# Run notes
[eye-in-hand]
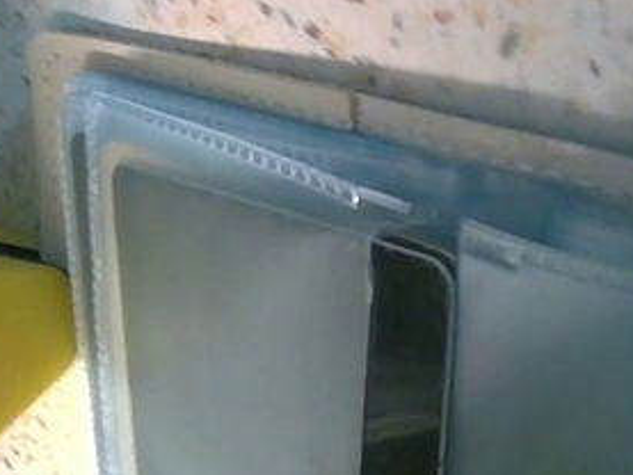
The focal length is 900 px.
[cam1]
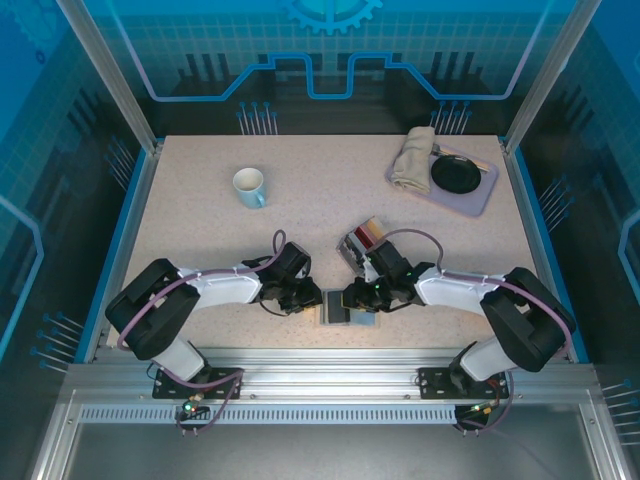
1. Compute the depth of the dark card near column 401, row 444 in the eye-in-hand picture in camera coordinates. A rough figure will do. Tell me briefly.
It's roughly 0.09 m from the lens.
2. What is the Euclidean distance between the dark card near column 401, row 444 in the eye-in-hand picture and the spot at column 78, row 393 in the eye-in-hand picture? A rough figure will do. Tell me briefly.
Roughly 0.08 m.
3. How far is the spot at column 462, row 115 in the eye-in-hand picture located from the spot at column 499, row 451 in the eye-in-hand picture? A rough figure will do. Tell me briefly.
Looks like 0.03 m.
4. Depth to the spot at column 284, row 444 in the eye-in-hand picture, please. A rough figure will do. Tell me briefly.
Around 0.11 m.
